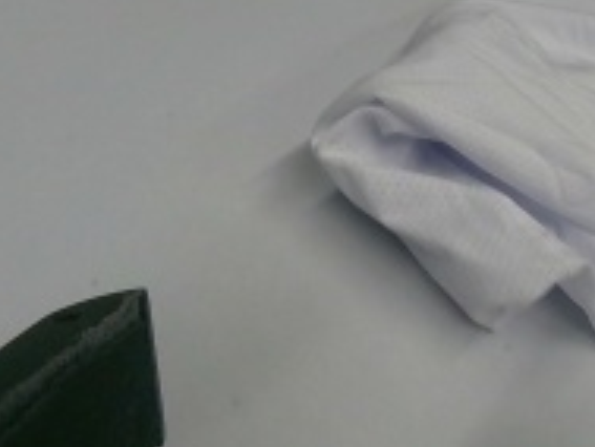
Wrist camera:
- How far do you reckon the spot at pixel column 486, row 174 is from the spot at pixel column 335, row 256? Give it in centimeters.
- 5.0 cm
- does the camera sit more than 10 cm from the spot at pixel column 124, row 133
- yes
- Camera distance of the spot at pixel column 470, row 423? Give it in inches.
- 6.1 in
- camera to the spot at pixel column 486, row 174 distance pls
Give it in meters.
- 0.192 m
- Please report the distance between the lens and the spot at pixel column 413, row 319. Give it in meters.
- 0.176 m
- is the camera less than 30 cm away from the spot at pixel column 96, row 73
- yes
